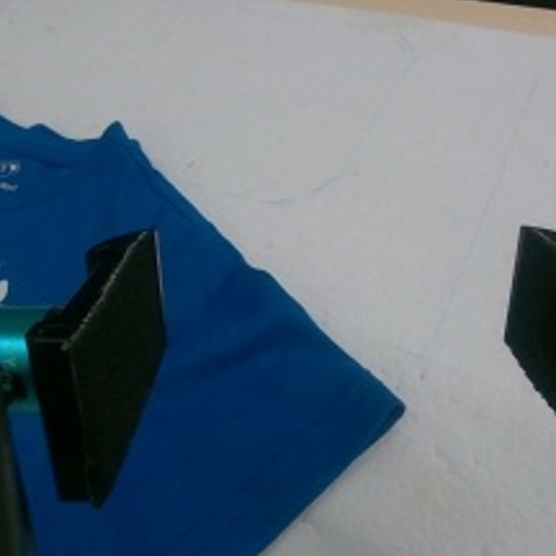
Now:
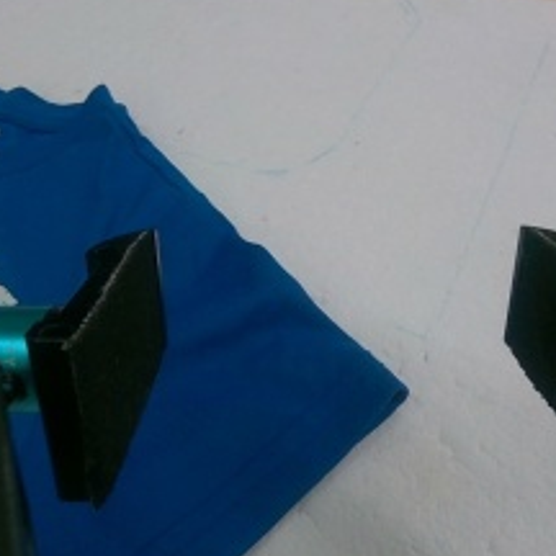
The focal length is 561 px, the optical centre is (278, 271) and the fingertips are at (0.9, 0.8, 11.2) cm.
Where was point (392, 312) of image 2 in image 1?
[390, 333]
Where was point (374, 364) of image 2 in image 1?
[373, 382]
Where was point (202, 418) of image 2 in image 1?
[208, 434]
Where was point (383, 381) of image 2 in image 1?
[382, 398]
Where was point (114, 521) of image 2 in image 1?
[121, 530]
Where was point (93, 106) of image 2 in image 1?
[109, 142]
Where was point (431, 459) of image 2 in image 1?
[427, 471]
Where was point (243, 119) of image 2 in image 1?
[249, 153]
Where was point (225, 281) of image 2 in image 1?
[231, 306]
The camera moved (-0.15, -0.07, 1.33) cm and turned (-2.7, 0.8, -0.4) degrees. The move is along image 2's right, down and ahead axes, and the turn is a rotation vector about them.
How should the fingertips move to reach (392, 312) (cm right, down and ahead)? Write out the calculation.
Match in image 1: (390, 333)
Lens distortion: small
Corrected for the turn = (390, 333) rotated by (2.7, -0.8, 0.4) degrees = (381, 307)
Shift in x = 381 - 392 = -11 px
Pixels from centre = 381 - 278 = 103 px
Depth = (focal length * move right - pixels from centre * move ahead) / shift = (561 * (-0.15) - 103 * 1.33) / (-11) = (-84.15 - 136.99) / (-11) = -221.14 / (-11) = 20.1 cm
Right of the camera = (x - centre x) * depth / focal length = (392 - 278) * 20.1 / 561 = 4.1 cm
Down from the camera = (y - centre y) * depth / focal length = (312 - 271) * 20.1 / 561 = 1.5 cm
From the fingertips = (right, down, depth) - fingertips = (4.1, 1.5, 20.1) - (0.9, 0.8, 11.2) = (3.2, 0.7, 8.9) cm
Would closing now pinch that exact spot? no
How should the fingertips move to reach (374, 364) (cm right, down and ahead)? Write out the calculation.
Match in image 1: (373, 382)
Lens distortion: small, but the shift is too small to rely on once the turn is undone
Depth: about 18.1 cm
Right of the camera = (x - centre x) * depth / focal length = (374 - 278) * 18.1 / 561 = 3.1 cm
Down from the camera = (y - centre y) * depth / focal length = (364 - 271) * 18.1 / 561 = 3.0 cm
From the fingertips = (right, down, depth) - fingertips = (3.1, 3.0, 18.1) - (0.9, 0.8, 11.2) = (2.2, 2.2, 6.9) cm
Would closing now pinch that exact spot? no
